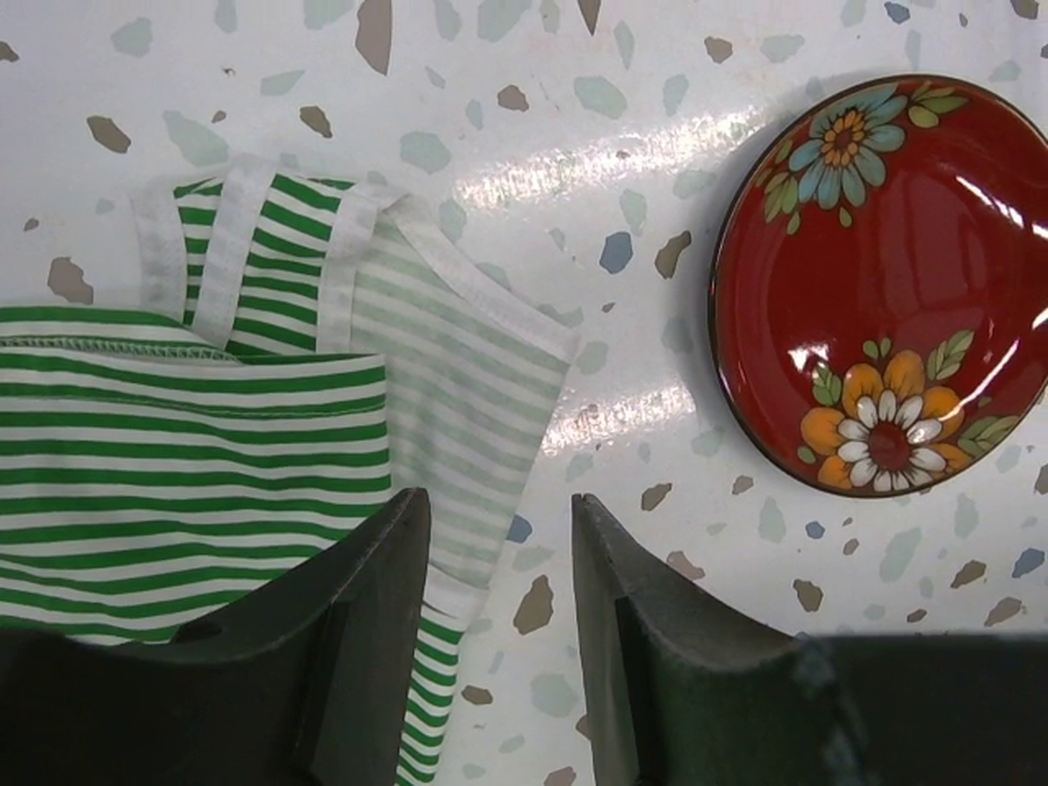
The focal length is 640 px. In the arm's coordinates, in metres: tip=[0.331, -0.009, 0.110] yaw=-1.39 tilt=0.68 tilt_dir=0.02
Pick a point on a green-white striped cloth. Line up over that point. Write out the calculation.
Green-white striped cloth: pixel (478, 364)
Spot straight below the gripper: (477, 428)
Gap right in the image ≈ 0.000 m
Gap up in the image ≈ 0.022 m
Image right, in the arm's axes = (cos(yaw), sin(yaw)) = (cos(-1.39), sin(-1.39)) = (0.180, -0.984)
Image up, in the arm's axes = (-sin(yaw), cos(yaw)) = (0.984, 0.180)
Move = gap right × image right + gap up × image up = 0.000 × (0.180, -0.984) + 0.022 × (0.984, 0.180) = (0.022, 0.004) m
Target = tip + move = (0.331, -0.009) + (0.022, 0.004) = (0.353, -0.005) m
Distance to move = √(0.022² + 0.004²) = 0.022 m
Already lined up (within 0.02 m)? 0.022 ≥ 0.02, so no
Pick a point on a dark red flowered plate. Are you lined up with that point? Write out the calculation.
Dark red flowered plate: pixel (878, 287)
Spot straight below the gripper: (477, 428)
Gap right in the image ≈ 0.160 m
Gap up in the image ≈ 0.051 m
Image right, in the arm's axes = (cos(yaw), sin(yaw)) = (cos(-1.39), sin(-1.39)) = (0.180, -0.984)
Image up, in the arm's axes = (-sin(yaw), cos(yaw)) = (0.984, 0.180)
Move = gap right × image right + gap up × image up = 0.160 × (0.180, -0.984) + 0.051 × (0.984, 0.180) = (0.079, -0.148) m
Target = tip + move = (0.331, -0.009) + (0.079, -0.148) = (0.410, -0.157) m
Distance to move = √(0.079² + (-0.148)²) = 0.168 m
Lined up (within 0.02 m)? 0.168 ≥ 0.02, so no
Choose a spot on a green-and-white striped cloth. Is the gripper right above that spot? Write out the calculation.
Green-and-white striped cloth: pixel (176, 474)
Spot straight below the gripper: (477, 428)
Gap right in the image ≈ -0.102 m
Gap up in the image ≈ -0.013 m
Image right, in the arm's axes = (cos(yaw), sin(yaw)) = (cos(-1.39), sin(-1.39)) = (0.180, -0.984)
Image up, in the arm's axes = (-sin(yaw), cos(yaw)) = (0.984, 0.180)
Move = gap right × image right + gap up × image up = -0.102 × (0.180, -0.984) + (-0.013) × (0.984, 0.180) = (-0.031, 0.098) m
Target = tip + move = (0.331, -0.009) + (-0.031, 0.098) = (0.300, 0.089) m
Distance to move = √((-0.031)² + 0.098²) = 0.103 m
Lined up (within 0.02 m)? 0.103 ≥ 0.02, so no
